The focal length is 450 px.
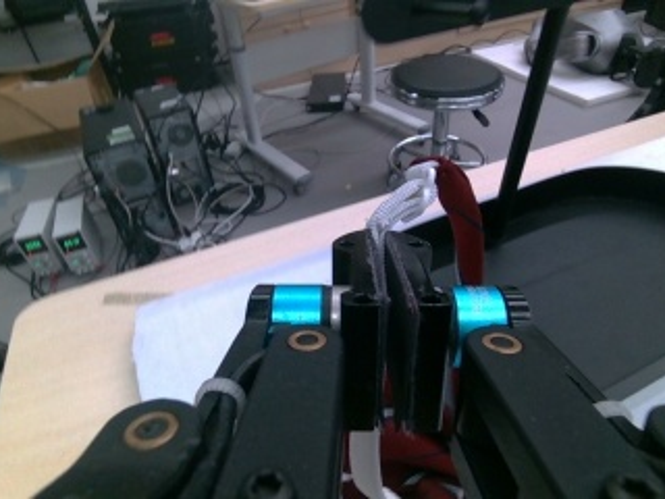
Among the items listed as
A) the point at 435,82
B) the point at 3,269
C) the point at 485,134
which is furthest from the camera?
the point at 485,134

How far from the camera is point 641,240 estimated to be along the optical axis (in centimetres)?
33.6

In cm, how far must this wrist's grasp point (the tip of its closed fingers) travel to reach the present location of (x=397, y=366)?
3.2

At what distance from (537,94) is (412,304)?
0.243m

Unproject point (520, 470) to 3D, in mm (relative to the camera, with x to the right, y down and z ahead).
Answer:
(23, 27, 54)

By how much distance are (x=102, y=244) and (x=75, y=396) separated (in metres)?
1.342

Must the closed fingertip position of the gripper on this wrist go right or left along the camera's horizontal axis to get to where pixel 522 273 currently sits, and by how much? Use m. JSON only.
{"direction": "right", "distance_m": 0.124}

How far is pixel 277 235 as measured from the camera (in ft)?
1.339

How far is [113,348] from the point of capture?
32.0 cm

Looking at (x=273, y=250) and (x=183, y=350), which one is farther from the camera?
(x=273, y=250)

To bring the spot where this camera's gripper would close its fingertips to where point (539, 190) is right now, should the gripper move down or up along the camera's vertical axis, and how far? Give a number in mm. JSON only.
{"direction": "up", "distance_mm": 53}

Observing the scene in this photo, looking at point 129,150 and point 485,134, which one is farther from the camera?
point 485,134

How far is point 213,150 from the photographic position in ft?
6.270

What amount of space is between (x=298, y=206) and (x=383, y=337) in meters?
1.519

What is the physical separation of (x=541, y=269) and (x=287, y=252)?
19.9 cm

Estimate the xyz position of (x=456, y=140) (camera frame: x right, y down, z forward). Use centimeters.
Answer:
(44.4, -39.1, 161.0)

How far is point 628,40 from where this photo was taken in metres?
2.127

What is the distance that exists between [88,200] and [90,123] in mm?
354

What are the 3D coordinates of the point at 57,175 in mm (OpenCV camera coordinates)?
(-1201, -322, 1951)

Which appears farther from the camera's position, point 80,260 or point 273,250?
point 80,260

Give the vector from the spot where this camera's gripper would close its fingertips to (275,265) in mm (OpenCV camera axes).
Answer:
(-56, 6, 244)

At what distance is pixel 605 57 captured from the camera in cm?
216.7

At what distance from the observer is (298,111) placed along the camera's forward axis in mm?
2280

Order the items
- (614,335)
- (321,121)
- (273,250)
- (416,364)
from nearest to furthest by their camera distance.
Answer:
(416,364), (614,335), (273,250), (321,121)

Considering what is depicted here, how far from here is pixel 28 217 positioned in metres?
1.386

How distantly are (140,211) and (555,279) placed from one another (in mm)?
1310

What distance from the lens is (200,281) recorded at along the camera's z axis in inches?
14.45
